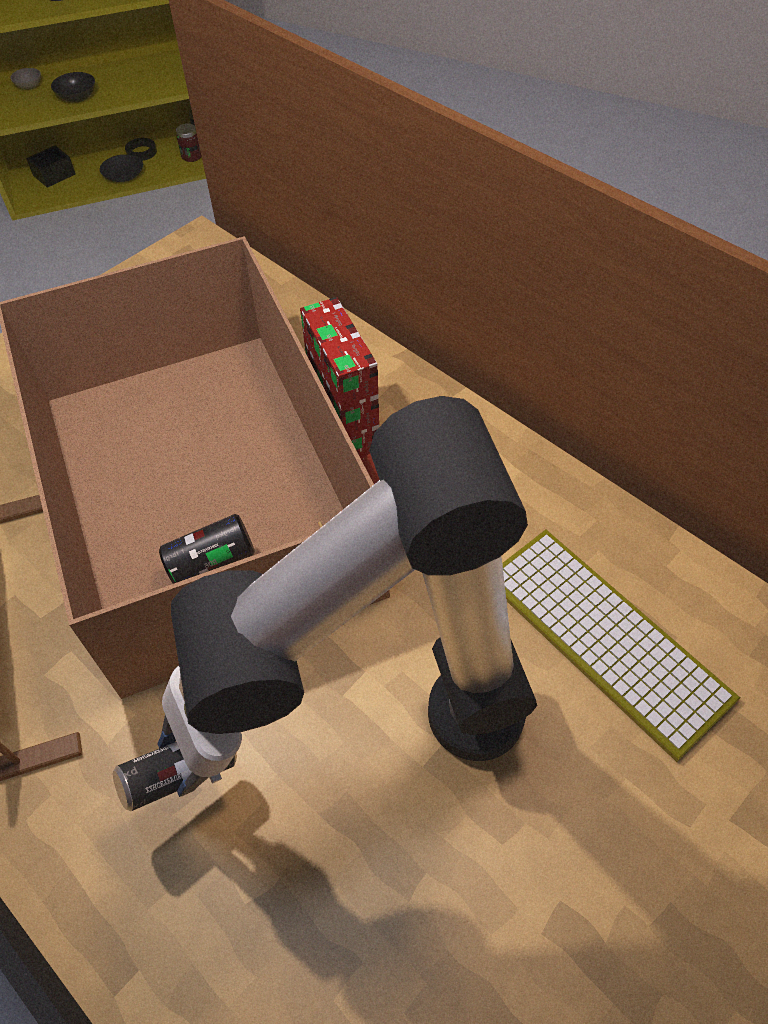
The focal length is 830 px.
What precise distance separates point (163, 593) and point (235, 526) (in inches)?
8.26

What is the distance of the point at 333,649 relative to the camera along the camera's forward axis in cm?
118.0

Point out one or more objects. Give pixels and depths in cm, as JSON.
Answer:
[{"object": "can", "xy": [206, 549], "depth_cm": 116.9}]

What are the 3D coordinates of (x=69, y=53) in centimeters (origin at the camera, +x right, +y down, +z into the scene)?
(-104.3, -152.1, 276.5)

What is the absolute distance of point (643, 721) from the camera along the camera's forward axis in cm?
109.9

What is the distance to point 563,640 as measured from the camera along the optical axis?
45.83 inches

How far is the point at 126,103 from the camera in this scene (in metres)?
2.675

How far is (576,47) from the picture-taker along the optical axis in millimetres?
3162

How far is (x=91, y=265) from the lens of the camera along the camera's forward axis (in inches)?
106.03

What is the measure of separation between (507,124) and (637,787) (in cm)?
274.4

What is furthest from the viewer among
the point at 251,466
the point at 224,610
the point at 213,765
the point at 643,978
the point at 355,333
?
the point at 251,466

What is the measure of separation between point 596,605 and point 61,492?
79.6cm

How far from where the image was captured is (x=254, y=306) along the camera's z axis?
1477mm

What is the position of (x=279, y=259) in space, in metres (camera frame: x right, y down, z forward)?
(-0.215, -0.521, 1.719)

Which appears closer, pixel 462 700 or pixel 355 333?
pixel 462 700

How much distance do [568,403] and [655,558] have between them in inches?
11.31

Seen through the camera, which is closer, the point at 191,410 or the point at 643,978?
the point at 643,978

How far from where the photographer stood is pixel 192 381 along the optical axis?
1.478m
